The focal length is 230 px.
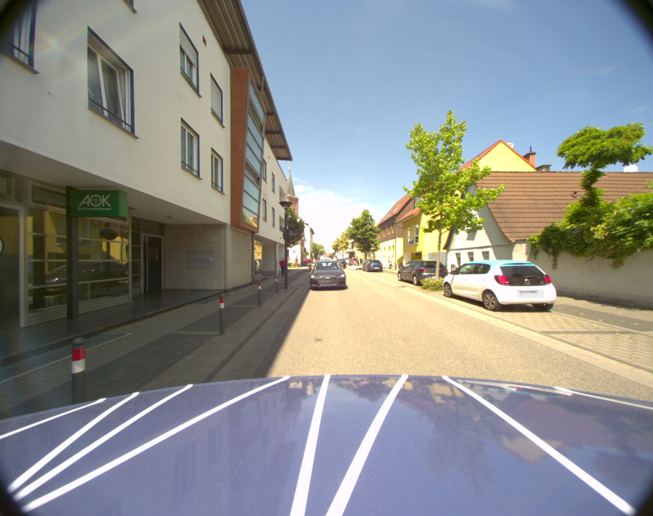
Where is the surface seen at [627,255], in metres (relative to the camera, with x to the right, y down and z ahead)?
(8.92, -0.15, 6.81)

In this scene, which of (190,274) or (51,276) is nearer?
(51,276)

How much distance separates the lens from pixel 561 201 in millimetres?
12790

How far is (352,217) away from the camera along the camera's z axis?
29.3 meters

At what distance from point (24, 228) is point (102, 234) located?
149cm

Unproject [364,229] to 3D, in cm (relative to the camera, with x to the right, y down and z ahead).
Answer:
(456, -386, 2848)

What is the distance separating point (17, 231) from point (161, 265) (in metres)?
5.57

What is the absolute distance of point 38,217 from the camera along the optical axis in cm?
460

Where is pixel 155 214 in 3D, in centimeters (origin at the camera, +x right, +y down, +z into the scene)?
(-530, -141, 705)

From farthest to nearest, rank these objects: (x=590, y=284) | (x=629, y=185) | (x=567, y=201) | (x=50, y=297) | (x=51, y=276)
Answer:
(x=629, y=185), (x=567, y=201), (x=590, y=284), (x=50, y=297), (x=51, y=276)

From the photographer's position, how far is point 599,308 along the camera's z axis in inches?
279

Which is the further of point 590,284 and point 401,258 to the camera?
point 401,258

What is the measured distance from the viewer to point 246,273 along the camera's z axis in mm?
12196

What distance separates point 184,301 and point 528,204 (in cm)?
1716

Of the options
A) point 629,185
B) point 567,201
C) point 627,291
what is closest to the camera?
point 627,291

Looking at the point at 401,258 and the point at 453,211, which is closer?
the point at 453,211

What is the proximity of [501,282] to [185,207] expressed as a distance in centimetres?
938

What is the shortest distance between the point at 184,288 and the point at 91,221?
218 inches

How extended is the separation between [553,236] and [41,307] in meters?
15.7

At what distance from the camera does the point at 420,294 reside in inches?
408

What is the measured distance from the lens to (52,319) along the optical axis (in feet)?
15.8

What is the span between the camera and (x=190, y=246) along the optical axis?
384 inches

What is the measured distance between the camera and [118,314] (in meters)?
6.07
